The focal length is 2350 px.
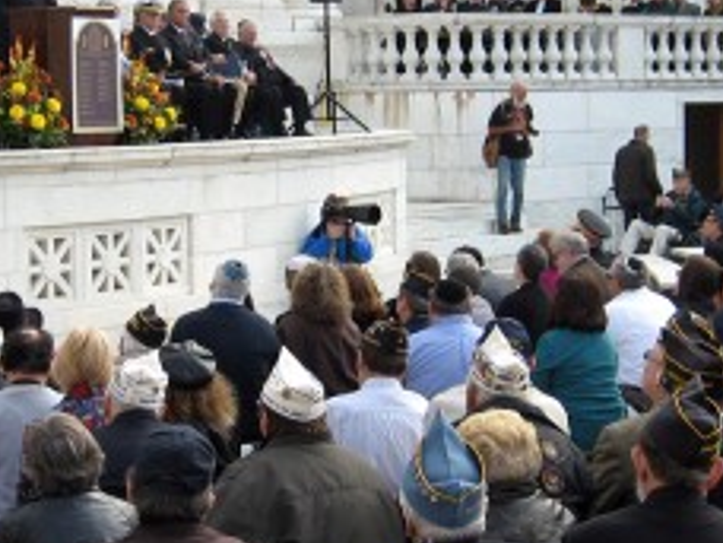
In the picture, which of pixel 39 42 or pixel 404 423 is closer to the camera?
pixel 404 423

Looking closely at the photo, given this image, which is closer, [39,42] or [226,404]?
[226,404]

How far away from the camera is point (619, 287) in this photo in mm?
14023

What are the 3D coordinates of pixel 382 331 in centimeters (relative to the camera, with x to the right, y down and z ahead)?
(9, 25, 985)

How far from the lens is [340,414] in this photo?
9.83m

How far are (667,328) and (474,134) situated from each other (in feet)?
72.8

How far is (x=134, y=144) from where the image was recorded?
21.9m

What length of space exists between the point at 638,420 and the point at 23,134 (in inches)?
508

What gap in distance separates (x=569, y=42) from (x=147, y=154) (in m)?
14.1

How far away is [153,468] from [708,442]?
1.75 metres

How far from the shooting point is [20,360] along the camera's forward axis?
1034 cm

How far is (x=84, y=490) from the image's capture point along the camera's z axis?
27.2ft

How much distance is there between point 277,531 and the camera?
8.44 m

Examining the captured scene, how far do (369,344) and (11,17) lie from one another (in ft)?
43.4

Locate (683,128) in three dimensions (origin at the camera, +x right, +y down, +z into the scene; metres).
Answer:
(4.78, -2.12, 34.89)

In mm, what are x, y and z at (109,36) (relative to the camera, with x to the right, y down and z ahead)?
(-2373, -2208, 21992)

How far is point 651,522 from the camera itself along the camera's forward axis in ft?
23.4

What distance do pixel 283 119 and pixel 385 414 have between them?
638 inches

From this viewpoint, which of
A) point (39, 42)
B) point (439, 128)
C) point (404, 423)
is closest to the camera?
point (404, 423)

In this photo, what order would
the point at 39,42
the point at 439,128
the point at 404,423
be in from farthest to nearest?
the point at 439,128 → the point at 39,42 → the point at 404,423

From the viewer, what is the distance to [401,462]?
9681mm

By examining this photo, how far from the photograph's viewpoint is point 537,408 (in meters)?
9.40
